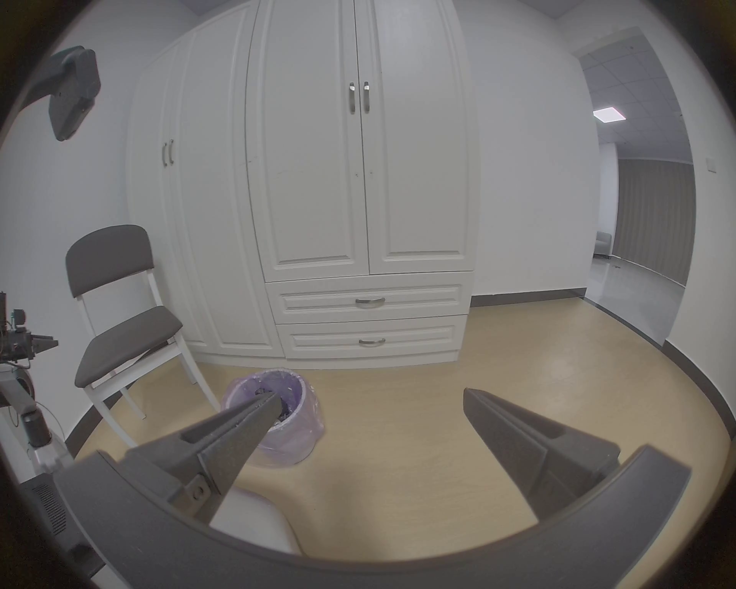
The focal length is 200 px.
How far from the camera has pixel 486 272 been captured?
1.252 m

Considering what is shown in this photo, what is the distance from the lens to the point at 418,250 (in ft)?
2.176

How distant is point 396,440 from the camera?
1.785ft

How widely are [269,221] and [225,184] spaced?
0.231 m

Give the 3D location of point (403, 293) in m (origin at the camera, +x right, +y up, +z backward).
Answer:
(0.127, 0.007, -0.719)

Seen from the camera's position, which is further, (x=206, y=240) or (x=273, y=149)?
(x=206, y=240)

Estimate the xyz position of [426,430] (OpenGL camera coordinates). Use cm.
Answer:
(19.4, -44.8, -56.8)

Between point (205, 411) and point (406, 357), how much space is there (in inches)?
35.99

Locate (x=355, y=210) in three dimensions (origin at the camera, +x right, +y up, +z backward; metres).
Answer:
(-0.042, 0.274, -0.611)

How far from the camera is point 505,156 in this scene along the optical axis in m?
0.939

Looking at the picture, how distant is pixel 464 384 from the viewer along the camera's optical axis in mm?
735

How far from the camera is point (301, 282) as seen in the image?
70.2 cm

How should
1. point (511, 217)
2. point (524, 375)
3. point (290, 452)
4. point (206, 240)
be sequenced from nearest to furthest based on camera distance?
point (290, 452), point (206, 240), point (524, 375), point (511, 217)

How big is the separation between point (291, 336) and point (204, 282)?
1.490 feet

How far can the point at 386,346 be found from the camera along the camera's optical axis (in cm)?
81.5

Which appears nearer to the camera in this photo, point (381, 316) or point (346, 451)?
point (346, 451)

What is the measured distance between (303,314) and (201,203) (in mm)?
599

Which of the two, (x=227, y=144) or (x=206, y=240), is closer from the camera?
(x=227, y=144)

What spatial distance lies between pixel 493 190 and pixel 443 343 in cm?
100.4

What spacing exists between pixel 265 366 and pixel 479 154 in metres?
1.255

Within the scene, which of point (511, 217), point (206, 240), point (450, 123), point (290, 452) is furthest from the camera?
point (511, 217)

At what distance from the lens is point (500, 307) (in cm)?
132.9

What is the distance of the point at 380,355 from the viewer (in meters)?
0.834
